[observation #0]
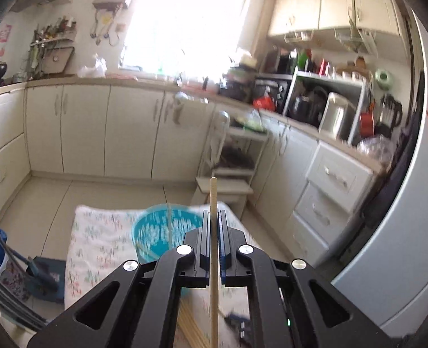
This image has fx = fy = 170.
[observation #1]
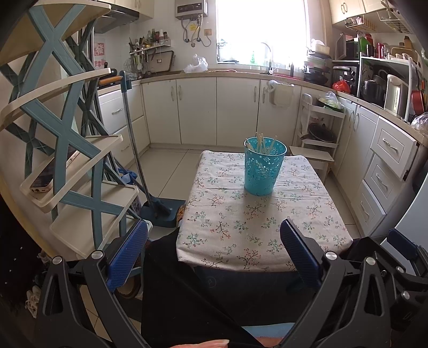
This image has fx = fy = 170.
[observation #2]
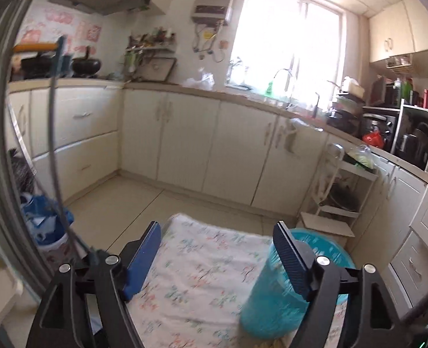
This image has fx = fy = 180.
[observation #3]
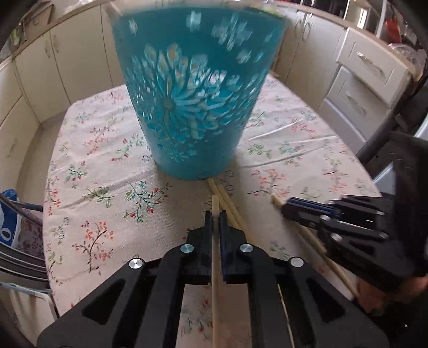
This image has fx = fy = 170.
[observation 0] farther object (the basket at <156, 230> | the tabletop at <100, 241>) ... the tabletop
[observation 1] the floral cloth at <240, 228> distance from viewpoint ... 16.9 in
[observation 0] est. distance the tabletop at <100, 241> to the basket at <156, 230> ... 7.7 in
